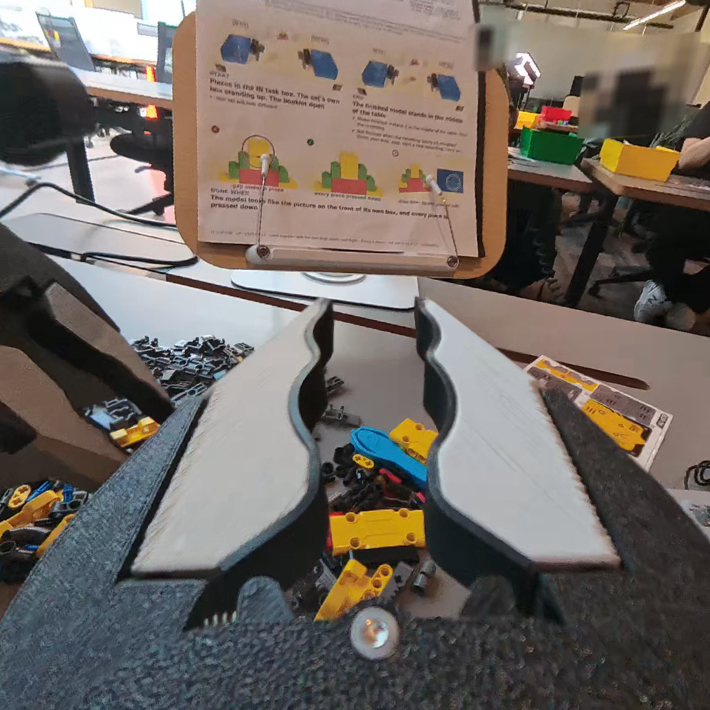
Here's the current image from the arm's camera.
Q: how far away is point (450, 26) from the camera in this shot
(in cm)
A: Around 46.4 centimetres.
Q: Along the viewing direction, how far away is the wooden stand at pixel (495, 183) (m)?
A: Somewhere near 0.482 metres.
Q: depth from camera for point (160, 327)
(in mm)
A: Maybe 429 millimetres.
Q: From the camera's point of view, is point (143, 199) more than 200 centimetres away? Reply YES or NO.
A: YES
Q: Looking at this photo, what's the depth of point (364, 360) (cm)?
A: The depth is 41.7 centimetres.
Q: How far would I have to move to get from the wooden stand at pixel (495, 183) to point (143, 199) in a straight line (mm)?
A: Estimated: 3037 millimetres.
